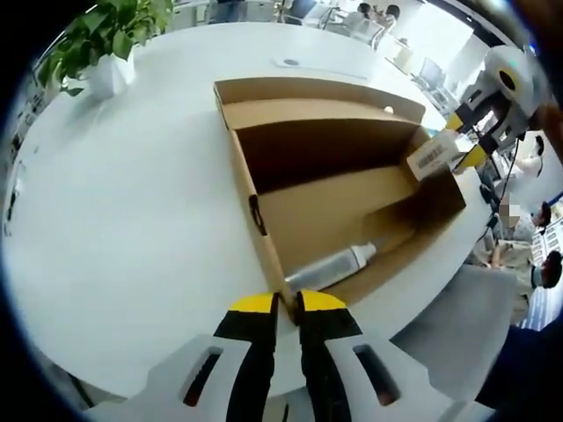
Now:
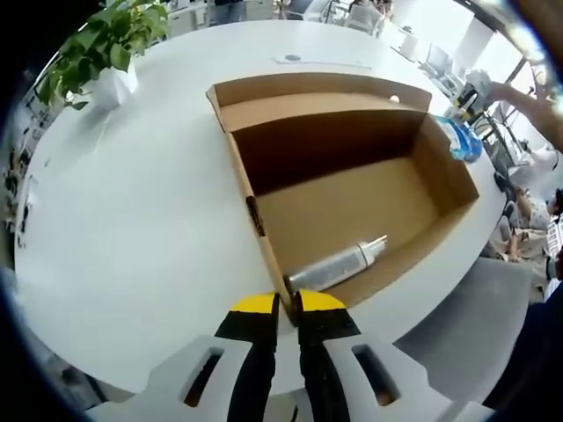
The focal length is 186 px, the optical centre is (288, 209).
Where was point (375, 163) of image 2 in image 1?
[368, 170]
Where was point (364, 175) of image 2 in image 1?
[357, 181]
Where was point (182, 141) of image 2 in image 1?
[179, 135]
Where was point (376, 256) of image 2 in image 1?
[368, 259]
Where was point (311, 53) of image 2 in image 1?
[311, 59]
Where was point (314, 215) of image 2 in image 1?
[309, 218]
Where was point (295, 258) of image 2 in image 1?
[290, 259]
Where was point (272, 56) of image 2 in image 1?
[271, 59]
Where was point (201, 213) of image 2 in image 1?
[197, 210]
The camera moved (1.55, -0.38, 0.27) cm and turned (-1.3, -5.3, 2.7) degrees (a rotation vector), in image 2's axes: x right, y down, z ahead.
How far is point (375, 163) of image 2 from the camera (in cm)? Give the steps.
Same point in image 1: (368, 170)
Lens distortion: too large to triangulate
Estimated depth ≈ 25.1 cm
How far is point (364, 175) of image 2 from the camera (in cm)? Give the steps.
Same point in image 1: (357, 181)
Lens distortion: too large to triangulate
Estimated depth ≈ 24.0 cm
